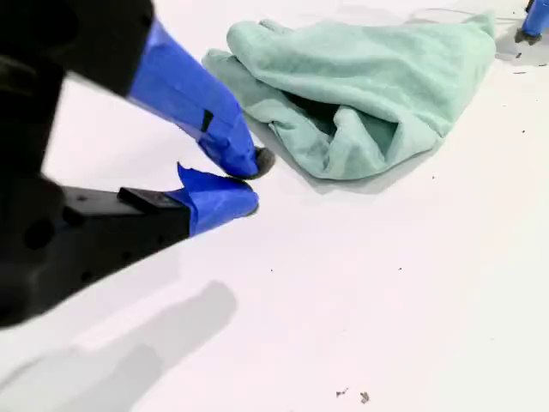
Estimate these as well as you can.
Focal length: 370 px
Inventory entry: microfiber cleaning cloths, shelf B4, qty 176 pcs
Operator: Compute the depth of point (144, 283) in camera coordinates.
Robot: The depth is 15.5cm.
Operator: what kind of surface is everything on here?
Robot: a plain white surface
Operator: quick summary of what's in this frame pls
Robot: A black gripper with blue-wrapped fingertips is next to a crumpled pale green cloth on a white surface with a few dark specks, and part of another blue and black object shows in the top right corner.
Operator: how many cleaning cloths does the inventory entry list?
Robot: 176 pcs
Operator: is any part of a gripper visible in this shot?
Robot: Yes, black gripper fingers come in from the left.
